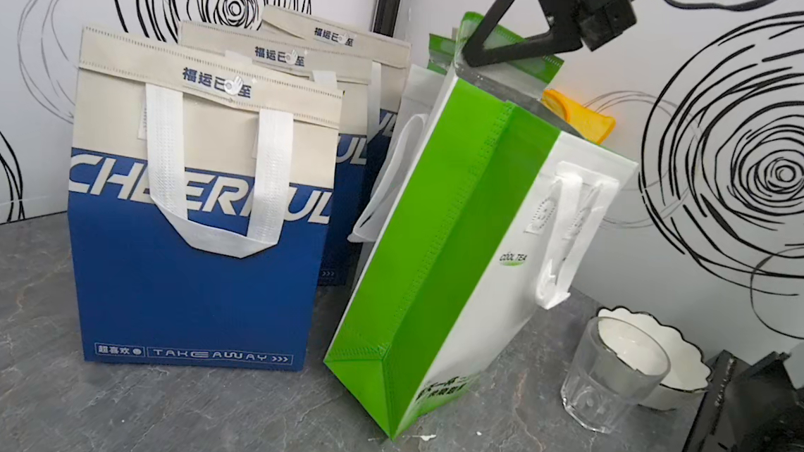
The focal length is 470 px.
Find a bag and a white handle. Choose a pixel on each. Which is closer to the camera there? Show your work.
Bag: pixel (198, 224), depth ≈ 36.6 cm
White handle: pixel (386, 189), depth ≈ 41.3 cm
Comparison: 36.6 < 41.3
Closer: bag
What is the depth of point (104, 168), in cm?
35.1
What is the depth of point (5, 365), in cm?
41.4
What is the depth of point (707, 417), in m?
0.555
